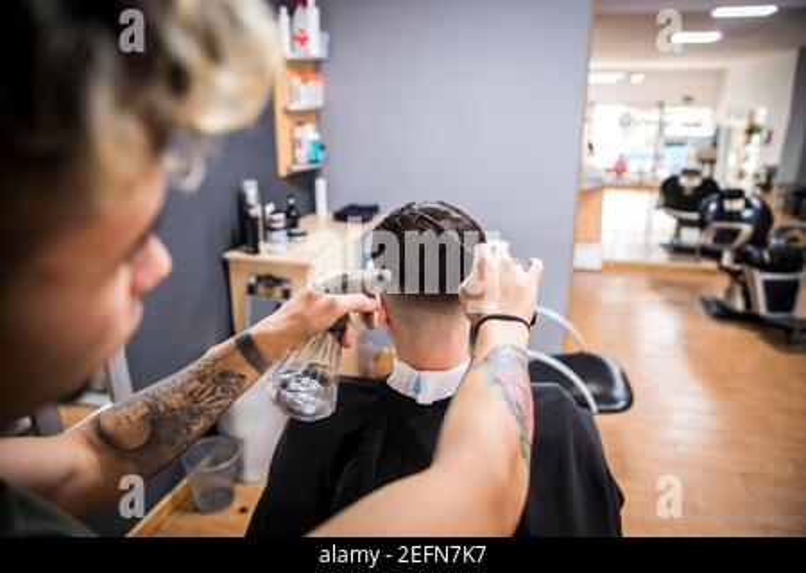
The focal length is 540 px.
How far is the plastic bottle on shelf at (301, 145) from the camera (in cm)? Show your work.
Opposite edges: (300, 124), (301, 165)
Physical size ≈ 20.4 cm
Size in pixels = √((301 - 300)² + (165 - 124)²) = 41 px
Depth = focal length × physical size / size in pixels = 540 × 20.4 / 41 = 268.7 cm
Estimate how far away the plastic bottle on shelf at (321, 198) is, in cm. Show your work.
Opposite edges: (320, 176), (322, 220)
Physical size ≈ 23.6 cm
Size in pixels = √((322 - 320)² + (220 - 176)²) = 44 px
Depth = focal length × physical size / size in pixels = 540 × 23.6 / 44 = 289.6 cm
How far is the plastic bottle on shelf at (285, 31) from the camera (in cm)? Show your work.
Opposite edges: (283, 4), (286, 57)
Physical size ≈ 24.4 cm
Size in pixels = √((286 - 283)² + (57 - 4)²) = 53 px
Depth = focal length × physical size / size in pixels = 540 × 24.4 / 53 = 248.6 cm
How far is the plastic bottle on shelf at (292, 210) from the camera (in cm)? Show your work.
Opposite edges: (290, 194), (294, 229)
Physical size ≈ 16.6 cm
Size in pixels = √((294 - 290)² + (229 - 194)²) = 35 px
Depth = focal length × physical size / size in pixels = 540 × 16.6 / 35 = 256.1 cm
